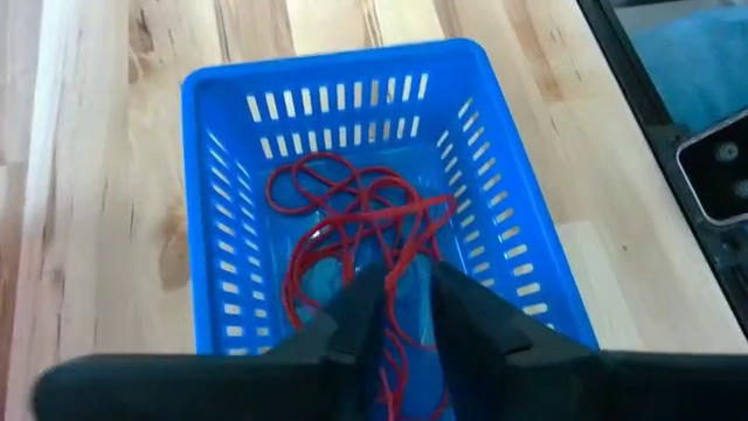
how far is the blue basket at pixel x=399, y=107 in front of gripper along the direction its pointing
Approx. 7.7 cm
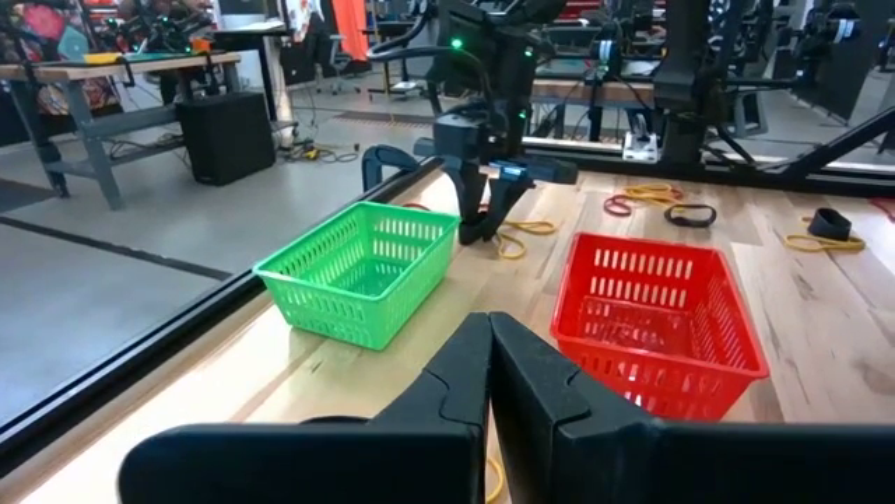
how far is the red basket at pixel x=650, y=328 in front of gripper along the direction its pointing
Approx. 22.0 cm
